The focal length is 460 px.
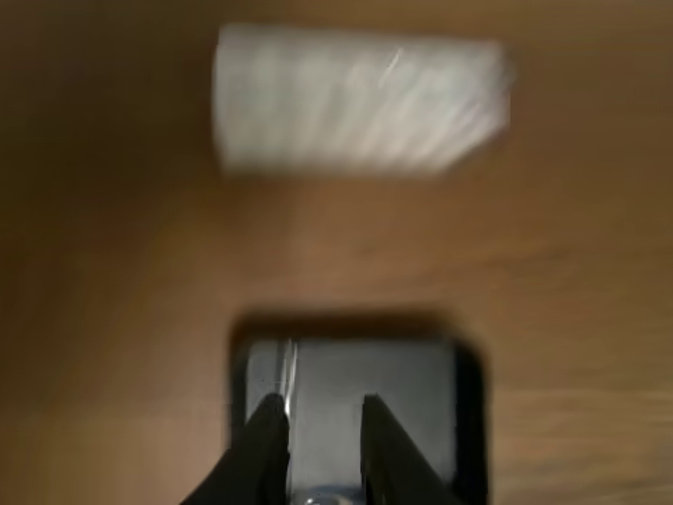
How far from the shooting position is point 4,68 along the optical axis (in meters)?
0.336

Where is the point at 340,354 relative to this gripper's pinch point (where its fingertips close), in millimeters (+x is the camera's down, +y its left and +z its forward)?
(43, -5, 257)

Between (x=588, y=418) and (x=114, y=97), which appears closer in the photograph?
(x=114, y=97)

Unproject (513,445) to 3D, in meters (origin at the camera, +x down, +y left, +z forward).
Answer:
(0.157, -0.144, 0.371)

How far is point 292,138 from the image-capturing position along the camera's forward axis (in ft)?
1.036

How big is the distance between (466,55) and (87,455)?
0.442 m

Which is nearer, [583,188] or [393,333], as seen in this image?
[393,333]

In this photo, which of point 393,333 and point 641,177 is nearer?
point 393,333

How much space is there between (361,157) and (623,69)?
27.4 centimetres

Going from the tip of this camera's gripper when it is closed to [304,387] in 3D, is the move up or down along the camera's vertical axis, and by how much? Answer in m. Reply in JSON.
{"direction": "down", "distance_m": 0.067}

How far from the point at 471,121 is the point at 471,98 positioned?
15mm

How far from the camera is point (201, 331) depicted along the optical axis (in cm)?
34.1

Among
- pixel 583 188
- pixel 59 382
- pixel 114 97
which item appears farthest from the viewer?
pixel 583 188

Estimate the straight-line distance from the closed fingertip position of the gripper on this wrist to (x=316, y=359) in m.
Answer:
0.257

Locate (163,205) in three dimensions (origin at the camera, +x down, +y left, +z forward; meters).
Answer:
(-0.036, 0.133, 0.345)

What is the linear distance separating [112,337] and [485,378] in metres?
0.293

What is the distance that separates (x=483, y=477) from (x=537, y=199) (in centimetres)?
23.4

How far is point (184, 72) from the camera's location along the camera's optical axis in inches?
14.11

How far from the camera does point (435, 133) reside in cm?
30.7

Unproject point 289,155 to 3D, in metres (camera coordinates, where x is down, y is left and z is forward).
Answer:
(-0.075, 0.036, 0.350)

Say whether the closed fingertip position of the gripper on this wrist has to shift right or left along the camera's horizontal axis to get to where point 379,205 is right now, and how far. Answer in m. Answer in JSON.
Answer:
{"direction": "right", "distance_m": 0.038}

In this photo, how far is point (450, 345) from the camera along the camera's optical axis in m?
0.368

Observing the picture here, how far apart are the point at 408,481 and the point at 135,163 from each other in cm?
34.1

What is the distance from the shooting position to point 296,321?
0.353 meters

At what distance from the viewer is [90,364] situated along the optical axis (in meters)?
0.326

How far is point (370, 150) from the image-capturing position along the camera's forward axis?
34.3 centimetres

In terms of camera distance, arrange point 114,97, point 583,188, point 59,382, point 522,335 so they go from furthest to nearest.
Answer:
point 583,188, point 522,335, point 114,97, point 59,382
